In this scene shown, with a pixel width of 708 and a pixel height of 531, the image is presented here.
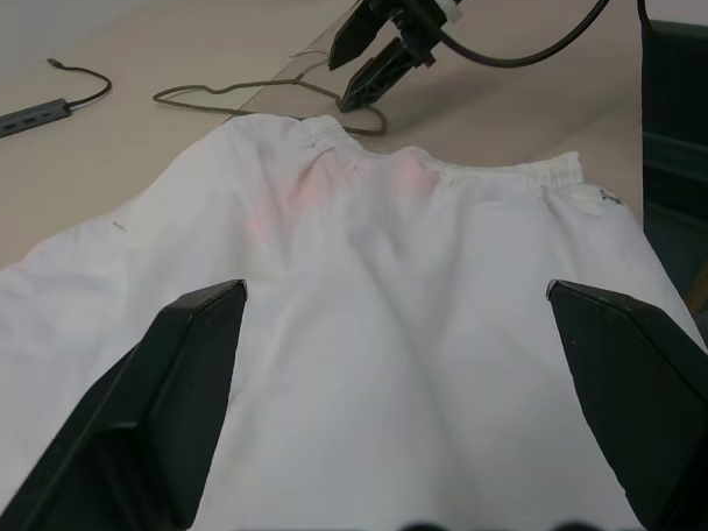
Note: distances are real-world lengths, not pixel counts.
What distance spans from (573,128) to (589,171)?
0.060m

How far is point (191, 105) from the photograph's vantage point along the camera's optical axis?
497 mm

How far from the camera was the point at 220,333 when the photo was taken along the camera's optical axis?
0.086 m

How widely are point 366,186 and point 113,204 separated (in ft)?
0.722

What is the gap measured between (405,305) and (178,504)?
199 mm

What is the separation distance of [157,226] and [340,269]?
158 millimetres

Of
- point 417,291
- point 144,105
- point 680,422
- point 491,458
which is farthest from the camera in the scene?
point 144,105

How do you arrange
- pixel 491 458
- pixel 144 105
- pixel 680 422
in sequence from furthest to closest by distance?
1. pixel 144 105
2. pixel 491 458
3. pixel 680 422

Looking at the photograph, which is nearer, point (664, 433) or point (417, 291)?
point (664, 433)

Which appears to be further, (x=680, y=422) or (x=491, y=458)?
(x=491, y=458)

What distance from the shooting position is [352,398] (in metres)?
0.218

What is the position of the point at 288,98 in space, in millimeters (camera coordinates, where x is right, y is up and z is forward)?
(-69, 176, 485)

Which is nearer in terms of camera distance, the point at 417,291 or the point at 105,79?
the point at 417,291

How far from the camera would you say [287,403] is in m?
0.217

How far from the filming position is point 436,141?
0.398 m

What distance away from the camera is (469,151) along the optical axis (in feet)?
1.259

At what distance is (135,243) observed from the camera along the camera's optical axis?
327mm

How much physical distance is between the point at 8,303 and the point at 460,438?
28.8cm

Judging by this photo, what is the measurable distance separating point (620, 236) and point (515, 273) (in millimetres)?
68

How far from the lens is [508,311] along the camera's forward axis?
255mm

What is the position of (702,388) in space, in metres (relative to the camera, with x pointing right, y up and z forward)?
(0.048, -0.017, 0.062)

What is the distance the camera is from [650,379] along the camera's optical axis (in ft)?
0.230

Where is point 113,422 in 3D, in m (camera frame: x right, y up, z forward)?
(-0.031, -0.020, 0.059)
